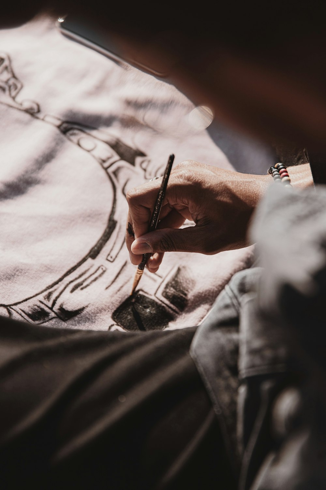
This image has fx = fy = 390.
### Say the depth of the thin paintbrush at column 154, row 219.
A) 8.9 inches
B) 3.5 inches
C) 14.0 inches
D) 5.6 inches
C

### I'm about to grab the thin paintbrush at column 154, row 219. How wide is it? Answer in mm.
6 millimeters.

